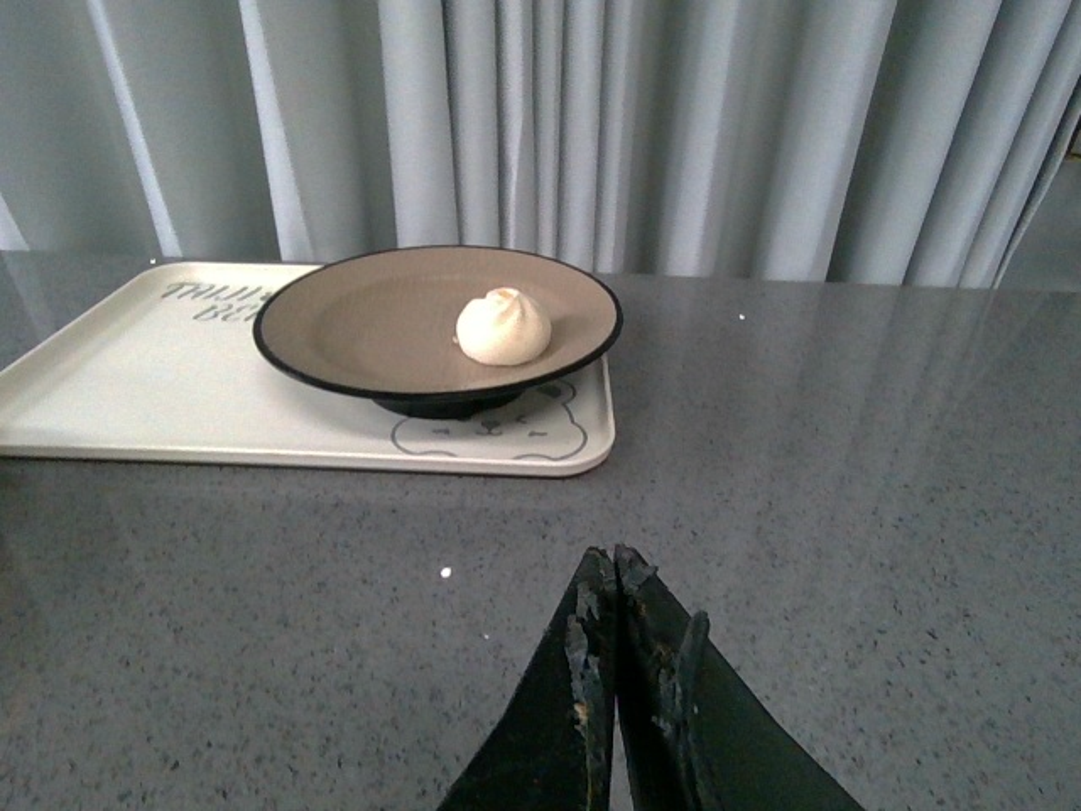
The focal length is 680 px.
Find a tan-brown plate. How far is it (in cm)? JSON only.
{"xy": [362, 328], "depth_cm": 45.1}
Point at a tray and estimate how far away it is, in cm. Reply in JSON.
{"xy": [159, 375], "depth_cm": 45.1}
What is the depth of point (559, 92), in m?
0.547
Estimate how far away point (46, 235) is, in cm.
63.8
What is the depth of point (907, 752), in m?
0.236
